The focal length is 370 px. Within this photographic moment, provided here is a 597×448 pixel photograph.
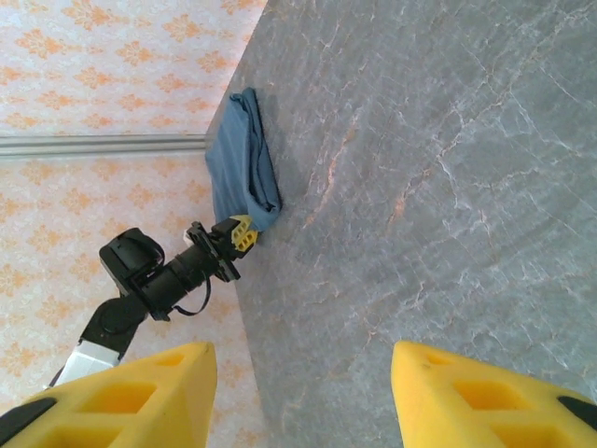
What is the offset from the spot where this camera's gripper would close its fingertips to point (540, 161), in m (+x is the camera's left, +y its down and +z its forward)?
(-0.149, -0.073, 0.133)

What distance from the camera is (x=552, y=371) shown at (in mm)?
236

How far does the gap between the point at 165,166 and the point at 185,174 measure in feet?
0.154

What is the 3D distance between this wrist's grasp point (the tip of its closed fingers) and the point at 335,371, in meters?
0.417

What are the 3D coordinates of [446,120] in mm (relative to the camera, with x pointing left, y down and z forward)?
(-112, -78, 282)

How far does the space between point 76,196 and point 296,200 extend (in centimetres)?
52.2

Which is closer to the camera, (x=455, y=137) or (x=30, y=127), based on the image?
(x=455, y=137)

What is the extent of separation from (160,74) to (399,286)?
545 mm

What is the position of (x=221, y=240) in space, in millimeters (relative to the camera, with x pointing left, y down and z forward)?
(125, 30, 563)

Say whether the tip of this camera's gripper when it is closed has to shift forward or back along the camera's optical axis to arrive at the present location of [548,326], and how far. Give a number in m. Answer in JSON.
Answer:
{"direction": "forward", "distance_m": 0.141}

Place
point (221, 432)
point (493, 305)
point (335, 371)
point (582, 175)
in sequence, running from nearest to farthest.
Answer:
point (582, 175), point (493, 305), point (335, 371), point (221, 432)

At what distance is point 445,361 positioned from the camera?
7.8 centimetres

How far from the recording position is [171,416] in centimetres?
6.4

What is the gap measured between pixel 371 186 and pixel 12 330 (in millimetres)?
693

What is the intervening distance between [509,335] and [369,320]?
0.160 meters

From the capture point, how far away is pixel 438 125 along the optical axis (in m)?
0.288

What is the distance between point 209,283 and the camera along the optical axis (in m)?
0.584

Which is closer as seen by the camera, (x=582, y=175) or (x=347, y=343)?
(x=582, y=175)

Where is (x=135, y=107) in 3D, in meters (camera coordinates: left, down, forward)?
(0.327, -0.222, 0.711)

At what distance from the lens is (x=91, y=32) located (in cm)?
50.9

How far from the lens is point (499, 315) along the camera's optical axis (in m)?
0.264

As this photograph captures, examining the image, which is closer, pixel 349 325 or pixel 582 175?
pixel 582 175

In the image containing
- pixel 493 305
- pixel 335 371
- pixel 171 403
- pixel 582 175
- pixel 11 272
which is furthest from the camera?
pixel 11 272

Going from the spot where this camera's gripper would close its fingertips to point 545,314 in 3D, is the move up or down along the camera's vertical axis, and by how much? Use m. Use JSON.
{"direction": "down", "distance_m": 0.025}

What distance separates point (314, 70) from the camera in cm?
42.7

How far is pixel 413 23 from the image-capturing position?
29.5cm

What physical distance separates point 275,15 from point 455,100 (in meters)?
0.324
